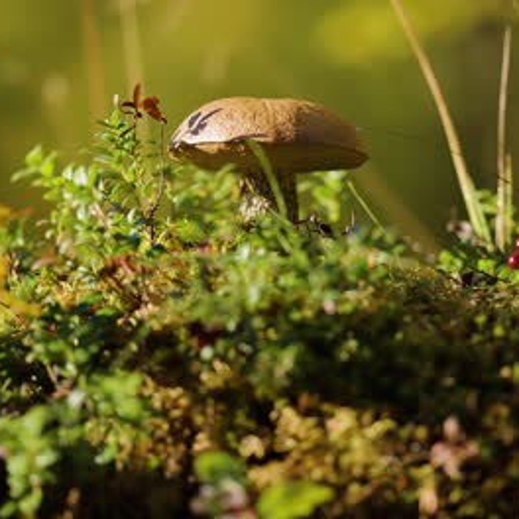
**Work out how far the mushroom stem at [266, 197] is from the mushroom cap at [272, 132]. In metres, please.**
0.091 metres

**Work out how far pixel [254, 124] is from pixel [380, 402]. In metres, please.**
0.251 metres

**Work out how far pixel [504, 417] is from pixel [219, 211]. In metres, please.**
0.121 metres

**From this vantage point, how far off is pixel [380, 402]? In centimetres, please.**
47.1 centimetres

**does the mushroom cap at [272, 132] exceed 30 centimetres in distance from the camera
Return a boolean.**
true

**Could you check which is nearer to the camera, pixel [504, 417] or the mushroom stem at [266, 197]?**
pixel [504, 417]

